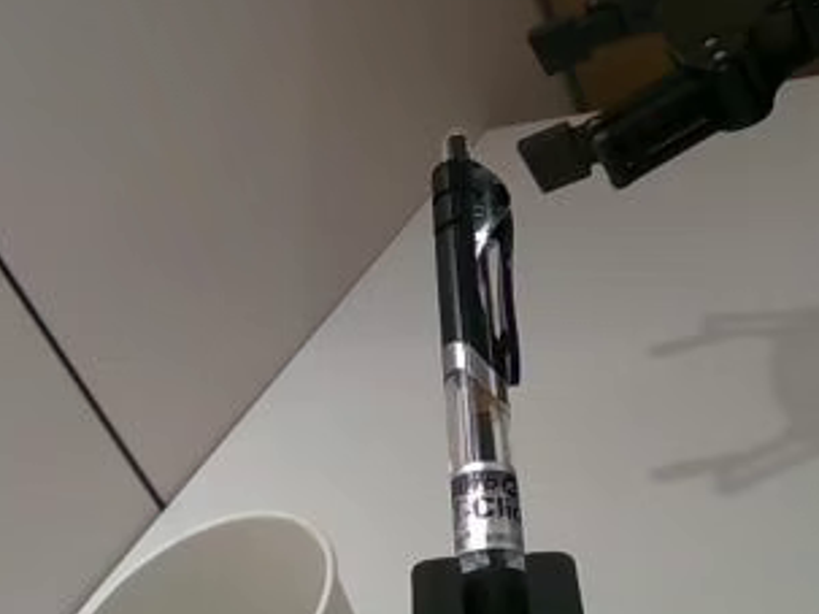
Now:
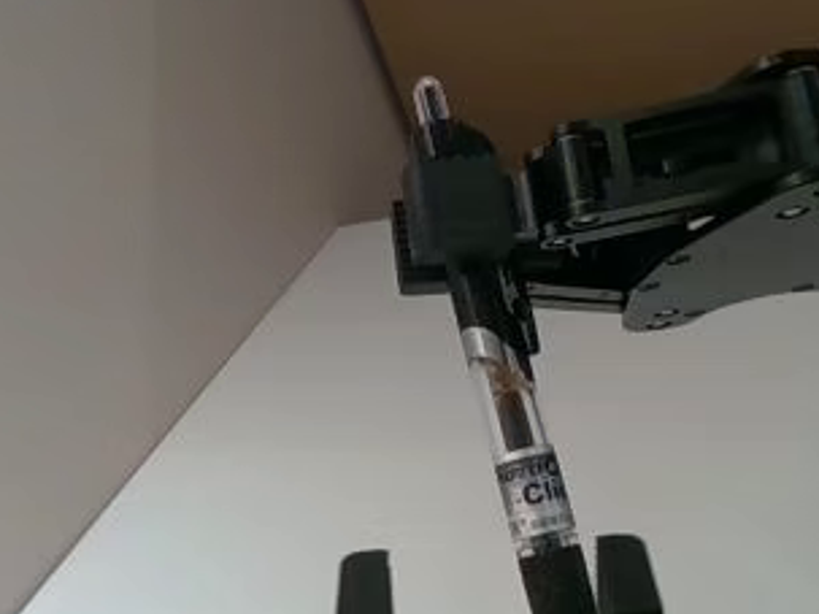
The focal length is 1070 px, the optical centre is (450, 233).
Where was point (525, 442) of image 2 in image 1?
moved
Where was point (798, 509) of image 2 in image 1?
out of view
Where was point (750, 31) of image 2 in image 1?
out of view
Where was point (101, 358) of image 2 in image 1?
[260, 246]
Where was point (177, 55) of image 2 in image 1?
out of view
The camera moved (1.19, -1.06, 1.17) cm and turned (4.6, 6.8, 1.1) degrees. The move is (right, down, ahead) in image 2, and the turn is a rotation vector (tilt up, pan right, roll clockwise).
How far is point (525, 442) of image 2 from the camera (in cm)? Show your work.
Same point in image 1: it moved, so can't triangulate
Depth by eye ≈ 18.8 cm
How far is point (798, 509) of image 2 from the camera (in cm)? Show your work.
Same point in image 1: out of view, so can't triangulate
Depth by eye ≈ 44.6 cm
